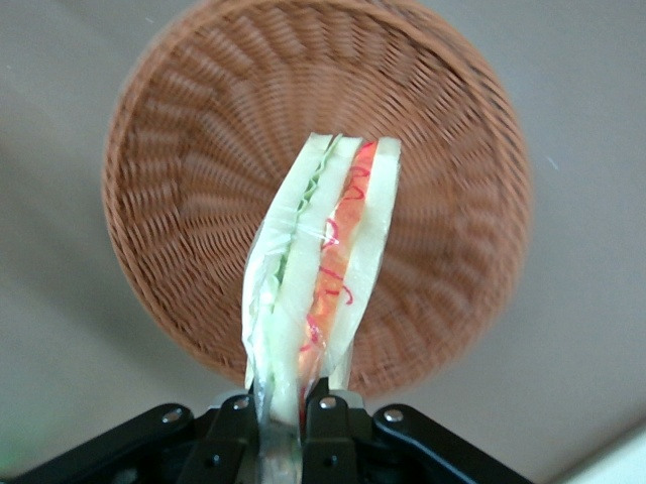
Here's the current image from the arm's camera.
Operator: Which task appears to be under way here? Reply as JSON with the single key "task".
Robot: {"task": "moving a wrapped sandwich into or out of a wicker basket"}
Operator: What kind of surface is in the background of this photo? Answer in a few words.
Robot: A plain, smooth grey surface
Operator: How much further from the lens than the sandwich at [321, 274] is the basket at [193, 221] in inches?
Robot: 7 in
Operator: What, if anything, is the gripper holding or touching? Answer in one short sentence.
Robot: The gripper is holding a sandwich in clear plastic wrap.
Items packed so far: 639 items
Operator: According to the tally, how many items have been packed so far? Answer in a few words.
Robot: 639 items
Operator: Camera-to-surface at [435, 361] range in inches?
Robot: 11 in
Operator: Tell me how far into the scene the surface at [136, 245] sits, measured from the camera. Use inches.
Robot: 12 in
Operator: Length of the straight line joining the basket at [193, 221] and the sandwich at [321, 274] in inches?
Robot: 8 in
